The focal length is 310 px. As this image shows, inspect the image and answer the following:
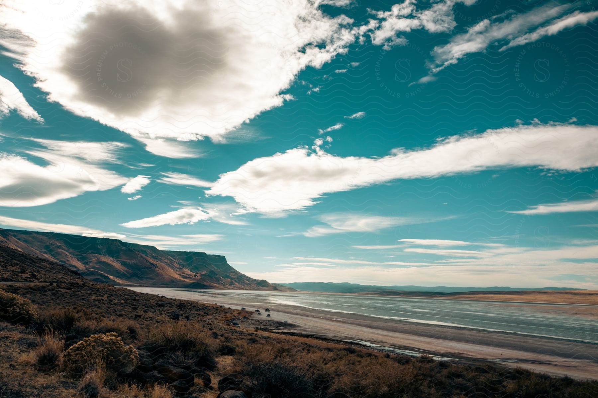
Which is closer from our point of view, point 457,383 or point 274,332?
point 457,383

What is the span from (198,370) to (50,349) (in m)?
4.17

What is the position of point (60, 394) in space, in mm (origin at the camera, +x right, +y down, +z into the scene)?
(-4859, 3999, 6367)

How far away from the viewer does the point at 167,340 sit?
40.1ft

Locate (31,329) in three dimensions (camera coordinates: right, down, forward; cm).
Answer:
(-1004, 491, 1173)

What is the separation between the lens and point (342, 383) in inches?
395

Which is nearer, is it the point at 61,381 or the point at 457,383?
the point at 61,381

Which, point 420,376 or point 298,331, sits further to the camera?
point 298,331

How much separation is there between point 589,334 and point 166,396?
175 ft

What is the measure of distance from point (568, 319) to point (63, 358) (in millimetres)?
81345

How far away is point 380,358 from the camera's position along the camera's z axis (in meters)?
16.3

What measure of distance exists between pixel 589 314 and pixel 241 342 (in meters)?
95.9

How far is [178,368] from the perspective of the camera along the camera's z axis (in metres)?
9.38

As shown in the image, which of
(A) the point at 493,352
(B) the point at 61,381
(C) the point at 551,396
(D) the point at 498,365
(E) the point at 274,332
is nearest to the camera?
(B) the point at 61,381

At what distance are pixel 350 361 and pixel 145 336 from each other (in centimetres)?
968

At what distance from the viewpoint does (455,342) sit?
30594mm

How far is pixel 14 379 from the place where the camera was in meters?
6.75

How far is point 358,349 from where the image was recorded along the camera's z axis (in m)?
22.4

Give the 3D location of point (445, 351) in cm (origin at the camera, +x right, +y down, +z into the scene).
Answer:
(1168, 1224, 2498)

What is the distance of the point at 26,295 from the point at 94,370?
2598 cm

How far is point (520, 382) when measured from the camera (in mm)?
12328

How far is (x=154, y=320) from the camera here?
24078mm

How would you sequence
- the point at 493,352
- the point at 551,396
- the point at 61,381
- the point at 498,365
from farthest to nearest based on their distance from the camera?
the point at 493,352
the point at 498,365
the point at 551,396
the point at 61,381
